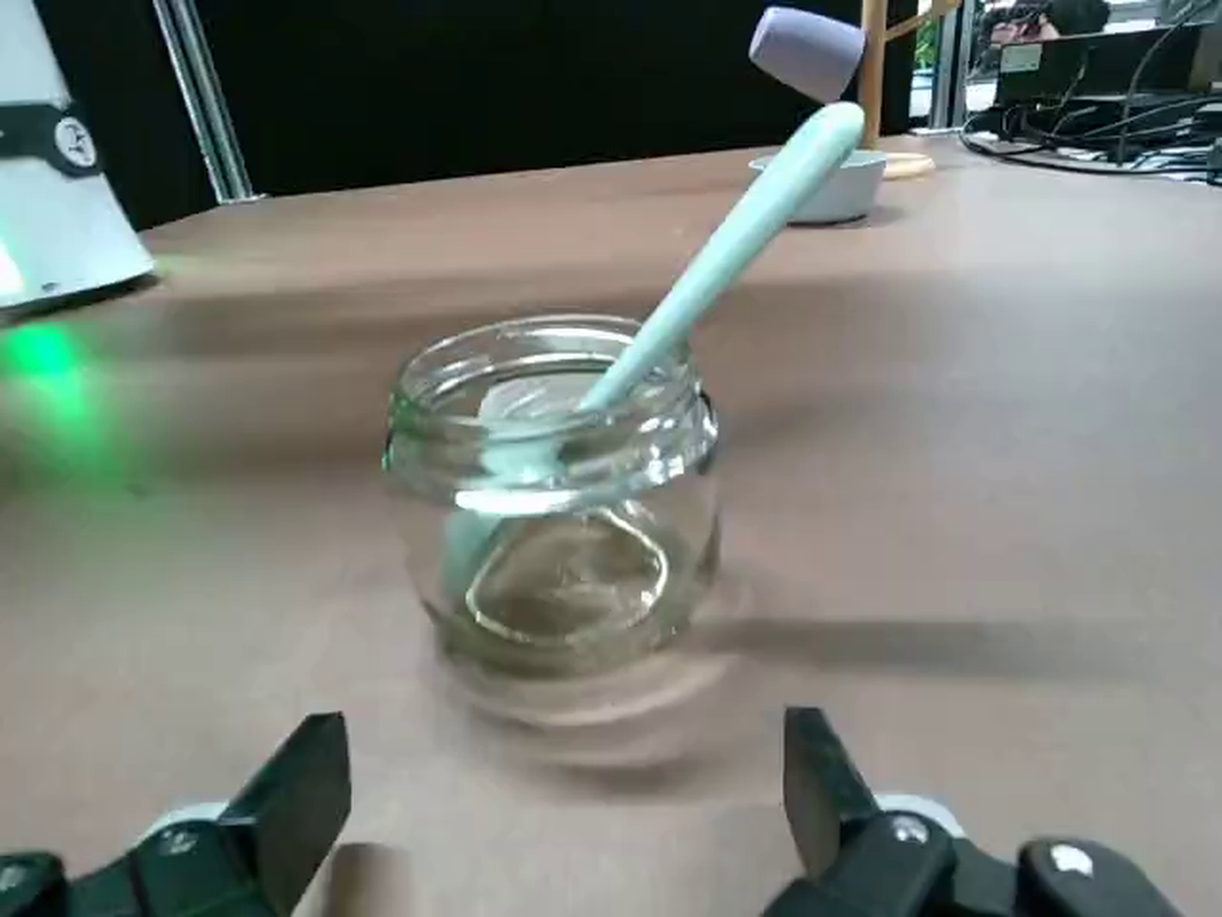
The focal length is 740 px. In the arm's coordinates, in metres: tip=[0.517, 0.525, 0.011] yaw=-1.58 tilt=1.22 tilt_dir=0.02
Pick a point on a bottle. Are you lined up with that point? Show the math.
Bottle: pixel (554, 505)
Where the gripper would land if it went straight down: (578, 756)
Offset right in the image ≈ -0.001 m
Offset up in the image ≈ 0.023 m
Image right, in the arm's axes = (cos(yaw), sin(yaw)) = (cos(-1.58), sin(-1.58)) = (-0.009, -1.000)
Image up, in the arm's axes = (-sin(yaw), cos(yaw)) = (1.000, -0.009)
Move = offset right × image right + offset up × image up = -0.001 × (-0.009, -1.000) + 0.023 × (1.000, -0.009) = (0.023, 0.001) m
New position = tip + move = (0.517, 0.525) + (0.023, 0.001) = (0.540, 0.526) m
Length of the move = √(0.023² + 0.001²) = 0.023 m
Lined up (within 0.02 m)? 0.023 ≥ 0.02, so no
